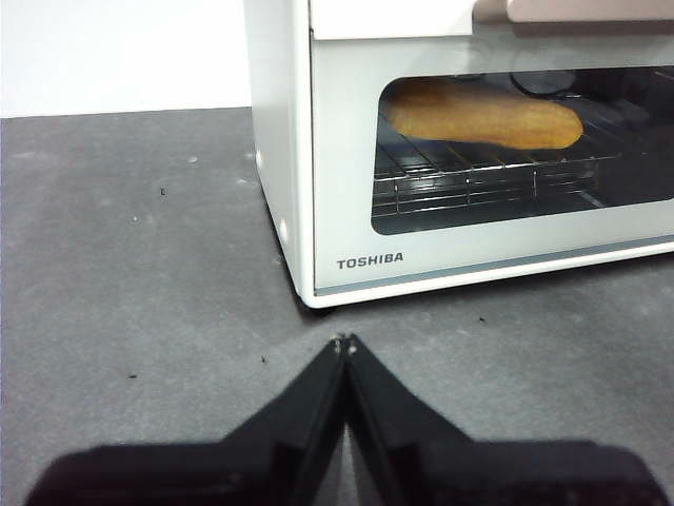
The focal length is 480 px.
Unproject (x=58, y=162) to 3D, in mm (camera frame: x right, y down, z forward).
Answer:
(-308, -98, 517)

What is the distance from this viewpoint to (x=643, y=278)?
0.361 meters

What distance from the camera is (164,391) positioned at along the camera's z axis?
0.264m

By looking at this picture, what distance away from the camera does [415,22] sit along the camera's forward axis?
20.7cm

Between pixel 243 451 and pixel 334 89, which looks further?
pixel 334 89

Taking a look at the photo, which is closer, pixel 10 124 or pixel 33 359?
pixel 33 359

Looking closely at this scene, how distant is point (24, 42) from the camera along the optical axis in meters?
0.589

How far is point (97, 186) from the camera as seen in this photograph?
0.473 m

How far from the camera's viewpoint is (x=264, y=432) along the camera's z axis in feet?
0.264

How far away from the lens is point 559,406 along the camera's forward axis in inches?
10.27

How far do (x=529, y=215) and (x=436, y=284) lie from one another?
0.233ft

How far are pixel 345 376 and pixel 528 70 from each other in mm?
202

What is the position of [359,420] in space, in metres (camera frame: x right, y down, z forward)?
(0.003, 0.034, 0.098)

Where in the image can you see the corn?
(486, 115)

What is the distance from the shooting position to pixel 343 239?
0.874 feet

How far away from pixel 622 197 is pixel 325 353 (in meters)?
0.275

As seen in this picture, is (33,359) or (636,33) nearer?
(636,33)

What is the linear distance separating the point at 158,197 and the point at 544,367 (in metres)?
0.363
